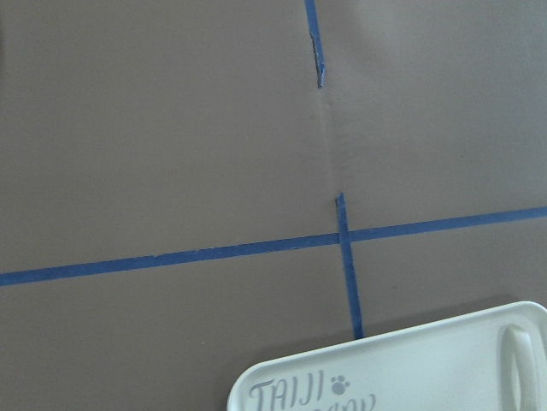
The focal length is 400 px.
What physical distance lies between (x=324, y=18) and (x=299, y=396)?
35.4cm

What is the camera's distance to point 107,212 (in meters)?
0.332

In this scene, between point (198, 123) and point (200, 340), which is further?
point (198, 123)

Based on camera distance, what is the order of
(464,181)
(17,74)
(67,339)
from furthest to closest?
(464,181), (17,74), (67,339)

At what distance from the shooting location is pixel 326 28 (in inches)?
15.60

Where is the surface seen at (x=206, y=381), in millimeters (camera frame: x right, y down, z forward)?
(-55, 141, 322)

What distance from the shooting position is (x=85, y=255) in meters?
0.324

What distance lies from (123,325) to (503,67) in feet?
1.487

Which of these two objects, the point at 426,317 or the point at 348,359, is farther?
the point at 426,317

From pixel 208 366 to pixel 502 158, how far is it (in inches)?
13.67

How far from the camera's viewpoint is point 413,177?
0.384 m

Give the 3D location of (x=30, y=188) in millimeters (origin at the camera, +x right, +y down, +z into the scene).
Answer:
(-200, -16, 325)

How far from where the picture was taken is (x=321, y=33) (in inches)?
15.53

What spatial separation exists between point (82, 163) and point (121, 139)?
38 millimetres

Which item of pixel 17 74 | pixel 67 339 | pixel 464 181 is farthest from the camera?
pixel 464 181

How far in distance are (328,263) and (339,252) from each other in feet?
0.048

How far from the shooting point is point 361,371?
34.1cm

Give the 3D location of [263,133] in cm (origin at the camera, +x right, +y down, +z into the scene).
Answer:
(-0.9, -6.9, 36.7)

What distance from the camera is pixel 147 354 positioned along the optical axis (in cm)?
31.8

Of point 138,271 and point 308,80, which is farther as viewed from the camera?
point 308,80

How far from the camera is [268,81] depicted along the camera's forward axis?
37.6 centimetres

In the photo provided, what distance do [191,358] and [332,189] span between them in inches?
7.48

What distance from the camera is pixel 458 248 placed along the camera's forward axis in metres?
0.379
